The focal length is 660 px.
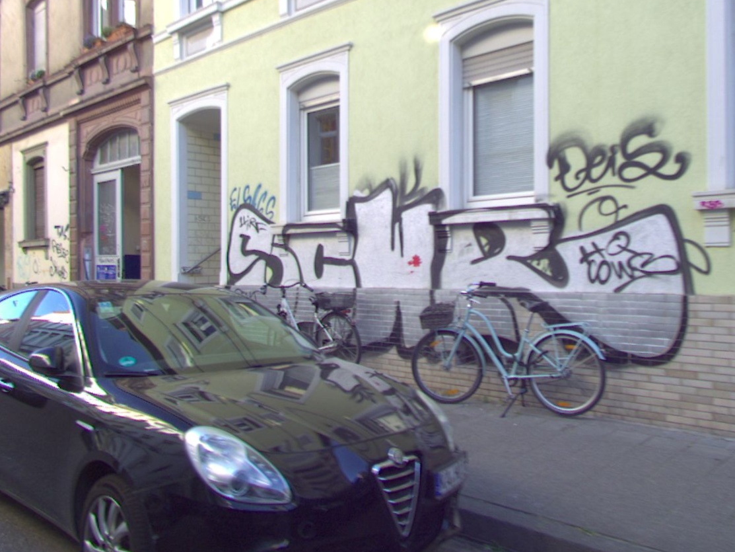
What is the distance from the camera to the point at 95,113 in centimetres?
1252

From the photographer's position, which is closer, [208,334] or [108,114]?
[208,334]

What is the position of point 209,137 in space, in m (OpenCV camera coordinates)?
(-2.59, -2.24, 11.05)

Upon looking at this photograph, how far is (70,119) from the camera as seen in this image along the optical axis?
1336cm

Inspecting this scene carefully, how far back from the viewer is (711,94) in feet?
16.2

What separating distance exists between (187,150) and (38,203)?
20.5ft

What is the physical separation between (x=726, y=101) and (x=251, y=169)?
243 inches

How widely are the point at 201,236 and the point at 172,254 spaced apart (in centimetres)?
54

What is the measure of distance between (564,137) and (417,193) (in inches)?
70.4

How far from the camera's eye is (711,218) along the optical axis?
4947mm

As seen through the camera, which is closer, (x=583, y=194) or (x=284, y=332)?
(x=284, y=332)

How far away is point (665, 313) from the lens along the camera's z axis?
17.0 ft

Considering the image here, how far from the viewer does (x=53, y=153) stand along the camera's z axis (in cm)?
1416

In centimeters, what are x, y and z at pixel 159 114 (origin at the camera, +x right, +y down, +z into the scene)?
(-339, -257, 1099)

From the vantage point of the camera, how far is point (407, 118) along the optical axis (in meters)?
7.20

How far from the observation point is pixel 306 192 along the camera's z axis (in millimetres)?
8752

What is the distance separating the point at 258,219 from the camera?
9149 mm

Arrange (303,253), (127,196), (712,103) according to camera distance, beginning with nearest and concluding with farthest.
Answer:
(712,103) < (303,253) < (127,196)

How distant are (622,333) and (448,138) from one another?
266 cm

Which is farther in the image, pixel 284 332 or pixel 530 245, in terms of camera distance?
pixel 530 245

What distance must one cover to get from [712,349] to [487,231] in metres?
2.32

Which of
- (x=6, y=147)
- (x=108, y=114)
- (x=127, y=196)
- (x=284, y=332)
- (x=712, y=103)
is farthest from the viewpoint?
(x=6, y=147)

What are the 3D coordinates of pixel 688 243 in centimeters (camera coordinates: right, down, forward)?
(256, -25, 509)
